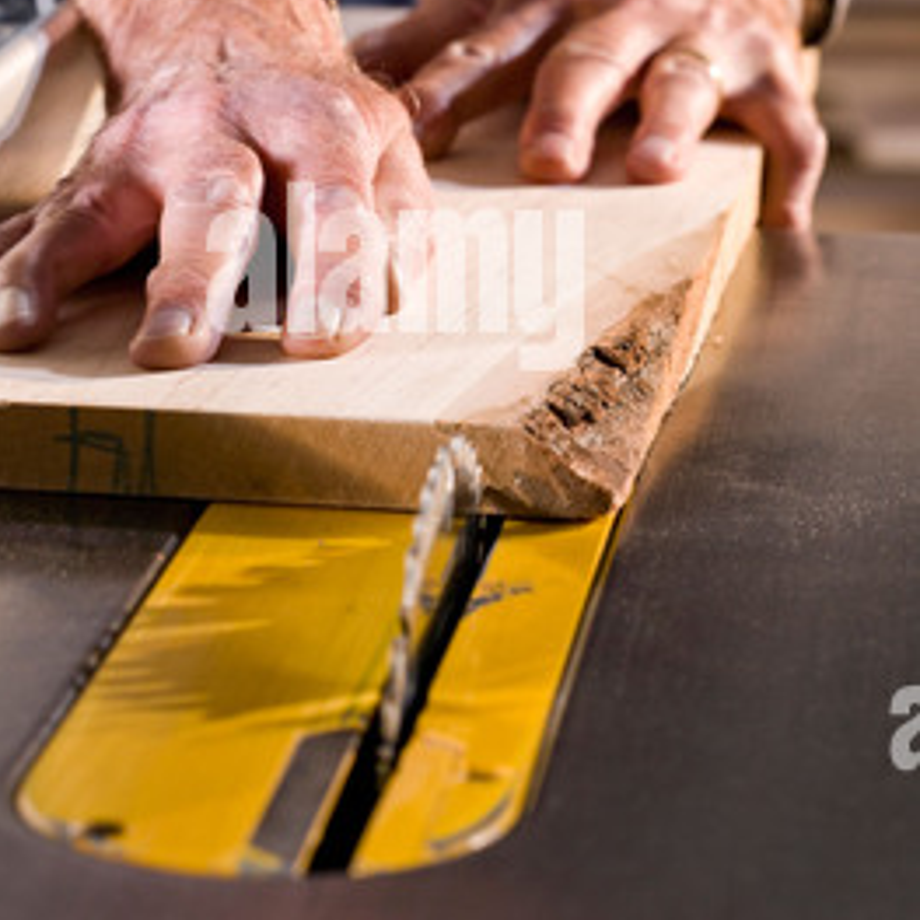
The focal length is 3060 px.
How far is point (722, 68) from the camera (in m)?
1.204
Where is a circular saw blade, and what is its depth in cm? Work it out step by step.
Location: (425, 582)
Edges: (383, 767), (460, 439)
Apparent size = √((460 − 383)² + (767 − 439)²) = 337 px
True size ≈ 10.0 cm
Distance from the camera = focal length × true size ÷ apparent size = 3060 × 10.0 ÷ 337 = 90.8 cm
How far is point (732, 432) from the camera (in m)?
1.004
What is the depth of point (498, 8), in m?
1.236
